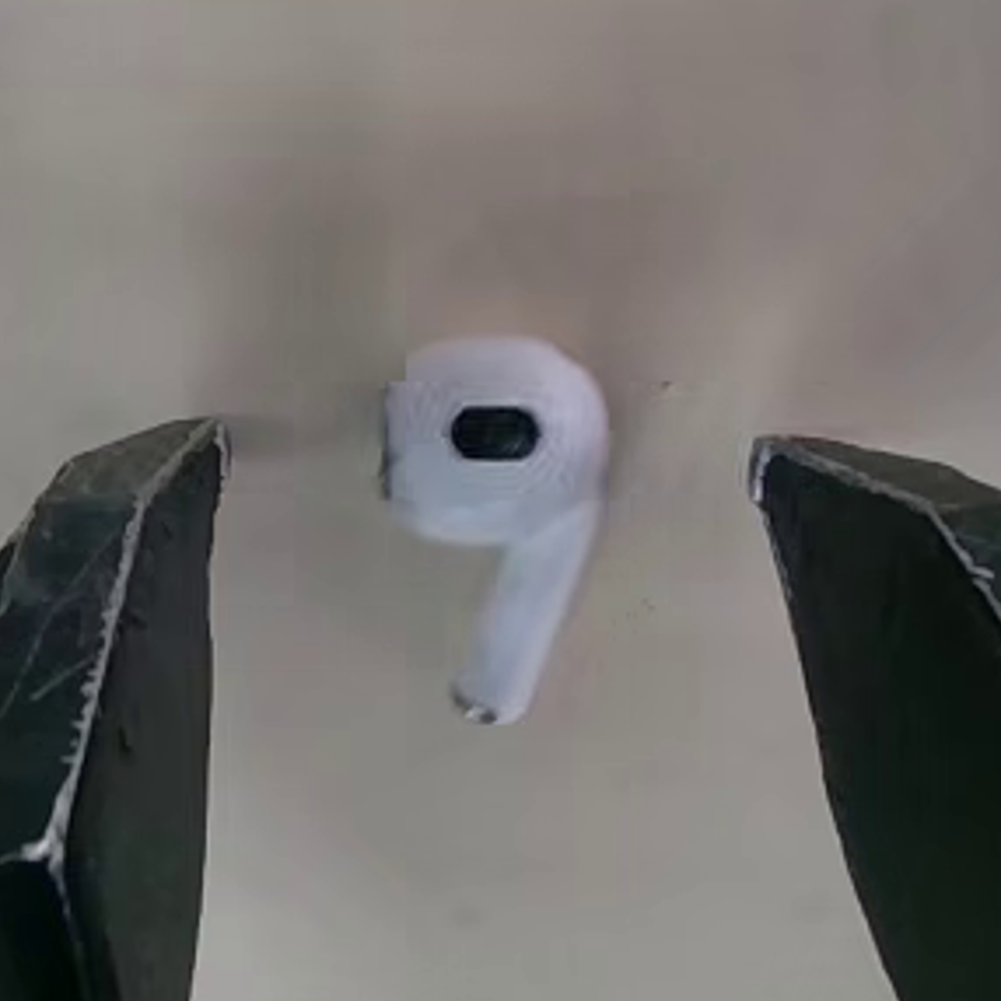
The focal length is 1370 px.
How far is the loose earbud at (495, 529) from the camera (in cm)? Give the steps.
Real size ~ 3.1 cm
Opposite edges: (495, 337), (495, 722)
Size in pixels = 722 - 337 = 385 px
Distance = focal length * real size / size in pixels = 1370 * 3.1 / 385 = 11.0 cm
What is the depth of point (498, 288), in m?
0.10
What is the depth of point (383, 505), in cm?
10.8
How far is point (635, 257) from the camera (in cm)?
10.4
